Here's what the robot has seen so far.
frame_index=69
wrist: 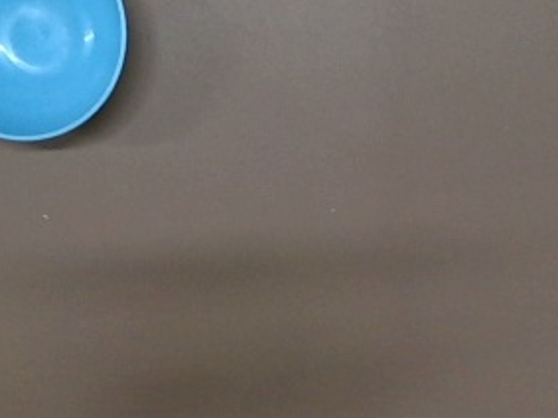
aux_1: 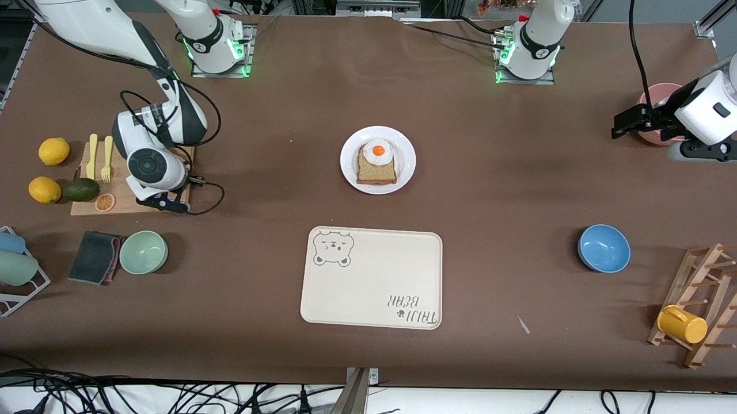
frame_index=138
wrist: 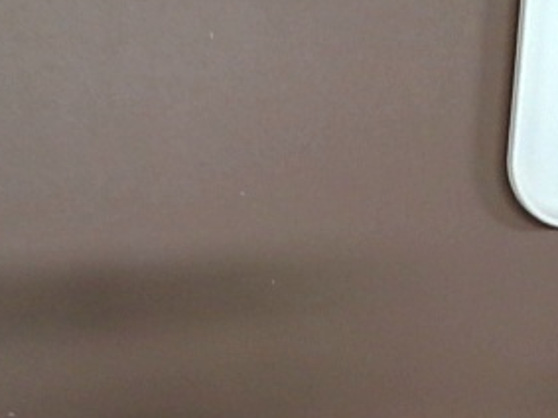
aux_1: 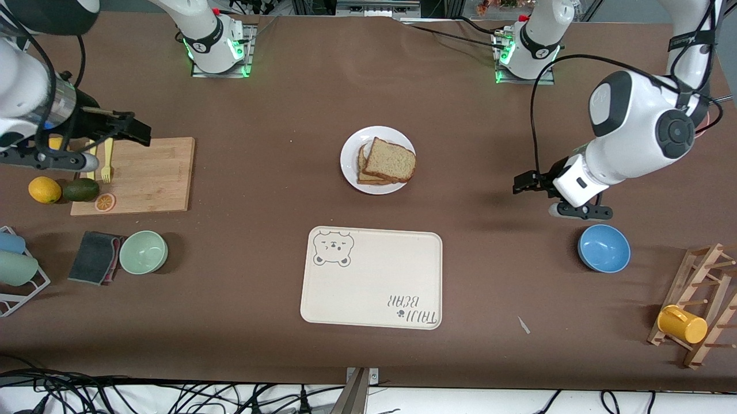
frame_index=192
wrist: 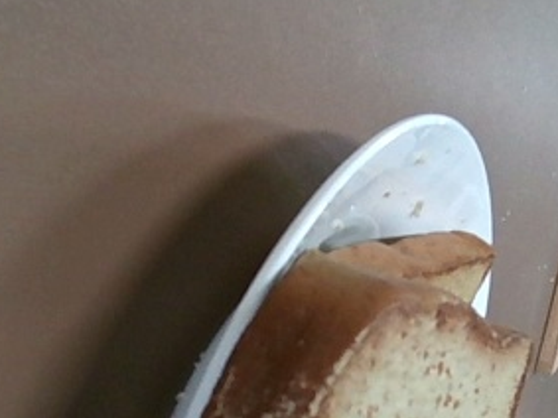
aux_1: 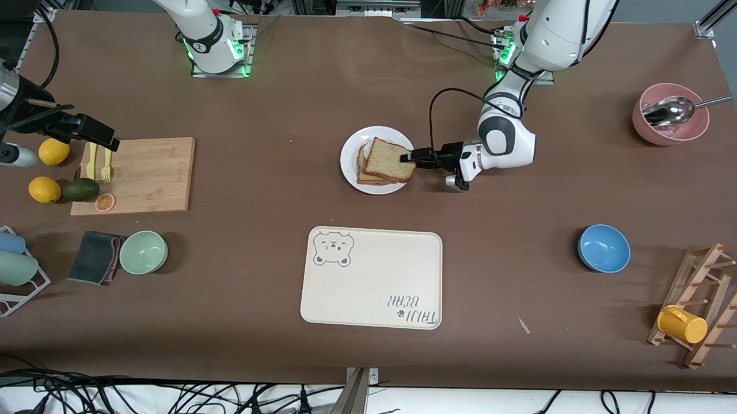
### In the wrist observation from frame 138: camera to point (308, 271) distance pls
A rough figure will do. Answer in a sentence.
The camera is 36cm from point (308, 271).

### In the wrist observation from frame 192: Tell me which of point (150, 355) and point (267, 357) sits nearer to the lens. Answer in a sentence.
I'd say point (267, 357).

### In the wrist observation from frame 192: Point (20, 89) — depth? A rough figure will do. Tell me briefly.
Roughly 12cm.

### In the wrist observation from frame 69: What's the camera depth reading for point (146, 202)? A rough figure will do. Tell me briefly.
55cm, roughly.

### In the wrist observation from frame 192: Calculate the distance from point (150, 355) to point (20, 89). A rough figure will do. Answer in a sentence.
It comes to 7cm.

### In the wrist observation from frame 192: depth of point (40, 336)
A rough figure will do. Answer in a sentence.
Point (40, 336) sits about 14cm away.

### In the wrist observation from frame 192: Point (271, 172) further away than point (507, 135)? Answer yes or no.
No

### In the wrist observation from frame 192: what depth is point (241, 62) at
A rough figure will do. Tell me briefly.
18cm.

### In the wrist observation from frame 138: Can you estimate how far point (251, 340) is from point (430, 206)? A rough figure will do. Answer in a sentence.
I'd say 11cm.

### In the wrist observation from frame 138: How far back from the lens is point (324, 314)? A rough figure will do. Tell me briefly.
Close to 37cm.

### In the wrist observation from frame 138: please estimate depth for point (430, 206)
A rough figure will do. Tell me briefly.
Roughly 37cm from the viewpoint.

